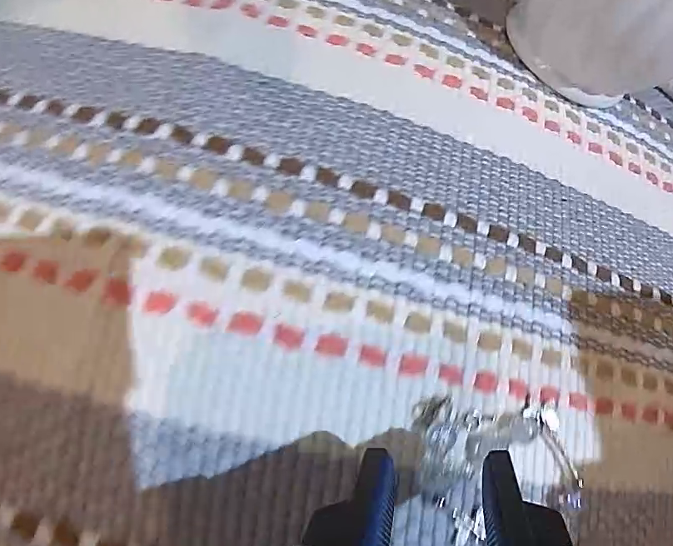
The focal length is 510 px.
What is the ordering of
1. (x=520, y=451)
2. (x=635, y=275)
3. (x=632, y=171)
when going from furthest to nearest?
(x=632, y=171) → (x=635, y=275) → (x=520, y=451)

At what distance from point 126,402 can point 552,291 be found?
0.146 meters

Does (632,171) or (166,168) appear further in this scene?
(632,171)

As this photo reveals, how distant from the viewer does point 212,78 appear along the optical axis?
17.3 centimetres

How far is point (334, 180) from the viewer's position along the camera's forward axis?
0.555 ft

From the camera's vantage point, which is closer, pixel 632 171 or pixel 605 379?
pixel 605 379

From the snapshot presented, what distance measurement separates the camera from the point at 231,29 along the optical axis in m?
0.185

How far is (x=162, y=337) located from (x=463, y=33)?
187mm

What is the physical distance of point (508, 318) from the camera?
16.5cm

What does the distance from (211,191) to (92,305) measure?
0.050 m

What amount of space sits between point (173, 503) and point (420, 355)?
0.275 ft

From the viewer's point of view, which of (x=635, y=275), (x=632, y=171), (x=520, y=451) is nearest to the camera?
(x=520, y=451)

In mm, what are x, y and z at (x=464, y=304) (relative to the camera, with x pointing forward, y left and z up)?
(163, -42, -10)

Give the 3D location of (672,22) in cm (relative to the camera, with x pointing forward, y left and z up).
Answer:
(15.5, -12.7, 10.7)

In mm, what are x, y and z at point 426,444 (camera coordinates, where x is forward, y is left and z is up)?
(142, -25, -50)

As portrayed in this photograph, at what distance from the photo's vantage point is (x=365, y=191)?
0.170m

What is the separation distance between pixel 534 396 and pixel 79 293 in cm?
14.5

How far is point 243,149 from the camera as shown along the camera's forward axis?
6.50 inches

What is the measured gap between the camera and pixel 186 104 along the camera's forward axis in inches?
6.55

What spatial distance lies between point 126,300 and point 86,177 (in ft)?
0.144

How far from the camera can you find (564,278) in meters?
0.179

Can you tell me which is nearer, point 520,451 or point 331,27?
point 520,451

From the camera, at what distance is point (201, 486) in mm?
123
